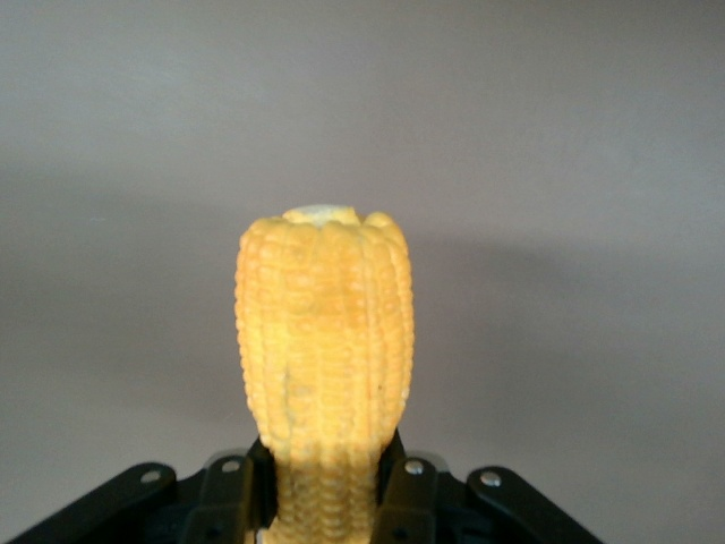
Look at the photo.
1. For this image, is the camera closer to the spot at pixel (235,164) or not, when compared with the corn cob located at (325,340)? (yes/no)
No
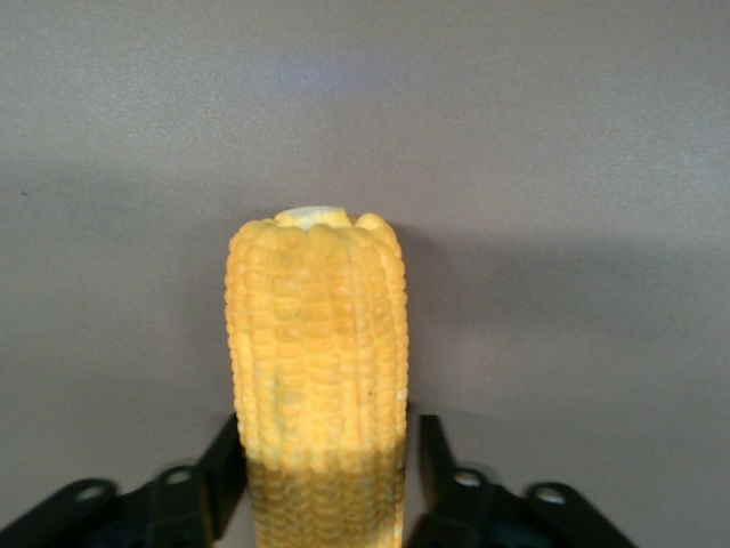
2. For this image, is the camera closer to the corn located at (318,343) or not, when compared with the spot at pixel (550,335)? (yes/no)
Yes
